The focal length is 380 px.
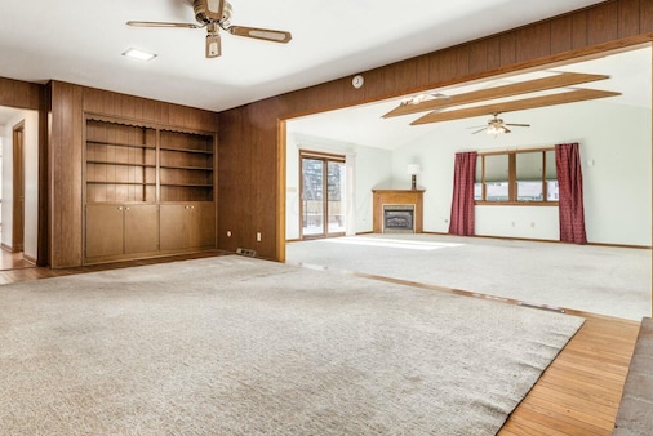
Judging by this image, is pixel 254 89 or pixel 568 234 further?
pixel 568 234

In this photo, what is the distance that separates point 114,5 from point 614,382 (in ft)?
13.8

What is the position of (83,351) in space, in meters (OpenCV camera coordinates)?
(-1.45, 0.79, 2.28)

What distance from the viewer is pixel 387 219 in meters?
10.7

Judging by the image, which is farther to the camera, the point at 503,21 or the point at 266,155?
the point at 266,155

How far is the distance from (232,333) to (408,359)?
1.18 m

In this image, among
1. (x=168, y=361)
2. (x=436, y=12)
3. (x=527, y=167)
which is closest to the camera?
(x=168, y=361)

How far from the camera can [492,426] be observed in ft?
5.08

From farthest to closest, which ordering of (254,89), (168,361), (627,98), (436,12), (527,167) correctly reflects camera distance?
(527,167)
(627,98)
(254,89)
(436,12)
(168,361)

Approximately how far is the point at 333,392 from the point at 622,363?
166 centimetres

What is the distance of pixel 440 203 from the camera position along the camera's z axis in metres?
10.3

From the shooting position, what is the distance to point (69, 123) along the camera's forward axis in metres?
5.10

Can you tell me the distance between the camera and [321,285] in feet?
13.3

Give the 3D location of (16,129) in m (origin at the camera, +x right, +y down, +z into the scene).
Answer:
(-5.20, -1.49, 6.26)

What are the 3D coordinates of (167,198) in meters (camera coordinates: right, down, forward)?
(-2.80, -0.36, 6.60)

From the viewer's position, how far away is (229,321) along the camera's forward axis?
285cm

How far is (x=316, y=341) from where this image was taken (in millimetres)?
2462

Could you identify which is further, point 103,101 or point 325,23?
point 103,101

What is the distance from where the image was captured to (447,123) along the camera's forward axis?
32.6 ft

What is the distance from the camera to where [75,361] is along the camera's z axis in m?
2.14

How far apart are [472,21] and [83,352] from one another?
3835 millimetres

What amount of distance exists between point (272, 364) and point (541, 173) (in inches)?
345

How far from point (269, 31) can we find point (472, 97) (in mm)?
4976
